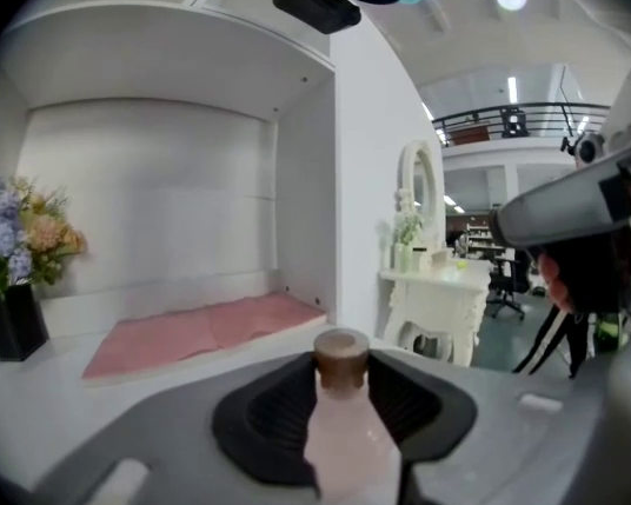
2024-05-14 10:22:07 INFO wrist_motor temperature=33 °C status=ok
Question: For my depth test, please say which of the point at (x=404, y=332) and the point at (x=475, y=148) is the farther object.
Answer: The point at (x=475, y=148) is the more distant one.

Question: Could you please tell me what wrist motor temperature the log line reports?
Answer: 33 °C

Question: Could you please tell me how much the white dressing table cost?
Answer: I can't tell from the photo how much the dressing table cost.

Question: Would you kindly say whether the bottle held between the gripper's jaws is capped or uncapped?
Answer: It is capped.

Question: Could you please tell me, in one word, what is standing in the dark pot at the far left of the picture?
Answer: Flowers

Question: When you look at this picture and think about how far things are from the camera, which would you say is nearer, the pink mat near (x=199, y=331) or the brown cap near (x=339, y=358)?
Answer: The brown cap sits closer.

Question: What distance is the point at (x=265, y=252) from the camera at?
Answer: Depth: 451 millimeters.

